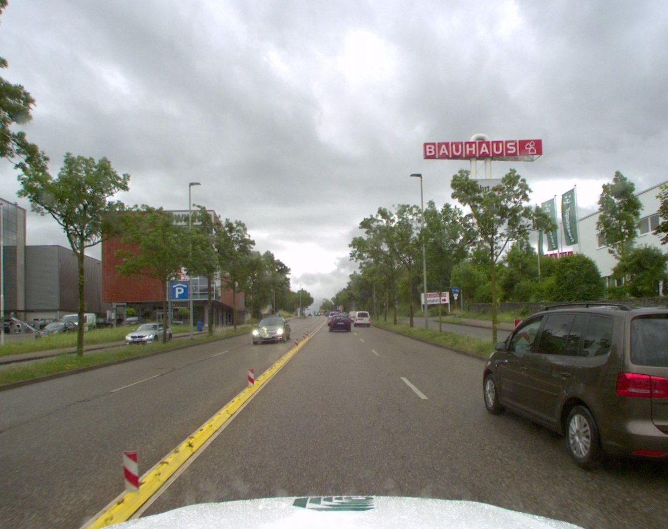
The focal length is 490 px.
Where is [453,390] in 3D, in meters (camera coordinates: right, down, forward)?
(2.38, 2.48, 9.63)

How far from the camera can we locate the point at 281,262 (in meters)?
65.8

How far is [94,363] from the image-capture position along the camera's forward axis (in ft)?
54.5

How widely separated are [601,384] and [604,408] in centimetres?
24

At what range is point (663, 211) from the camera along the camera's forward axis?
75.3ft

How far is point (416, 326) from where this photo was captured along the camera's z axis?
3674cm

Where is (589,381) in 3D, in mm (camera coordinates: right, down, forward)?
(2408, 1099, 4595)

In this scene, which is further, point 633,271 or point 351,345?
point 633,271

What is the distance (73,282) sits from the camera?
56.5 ft

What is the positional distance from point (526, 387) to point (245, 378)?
23.8ft

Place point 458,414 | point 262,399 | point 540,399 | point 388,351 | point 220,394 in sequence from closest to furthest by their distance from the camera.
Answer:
point 540,399
point 458,414
point 262,399
point 220,394
point 388,351

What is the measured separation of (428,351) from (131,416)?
1411 centimetres

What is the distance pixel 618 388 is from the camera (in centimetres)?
415

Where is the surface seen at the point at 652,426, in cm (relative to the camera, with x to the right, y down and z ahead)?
(251, 126, 381)

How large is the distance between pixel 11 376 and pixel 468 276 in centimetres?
5449

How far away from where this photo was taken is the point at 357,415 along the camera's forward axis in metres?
7.12

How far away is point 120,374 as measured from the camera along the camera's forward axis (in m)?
14.1

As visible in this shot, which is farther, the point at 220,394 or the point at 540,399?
the point at 220,394

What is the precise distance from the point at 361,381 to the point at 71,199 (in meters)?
12.9

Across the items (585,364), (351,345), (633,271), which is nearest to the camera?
(585,364)

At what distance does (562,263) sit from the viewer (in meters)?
33.0

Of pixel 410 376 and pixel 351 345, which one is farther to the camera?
pixel 351 345

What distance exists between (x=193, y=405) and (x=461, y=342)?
1472 cm
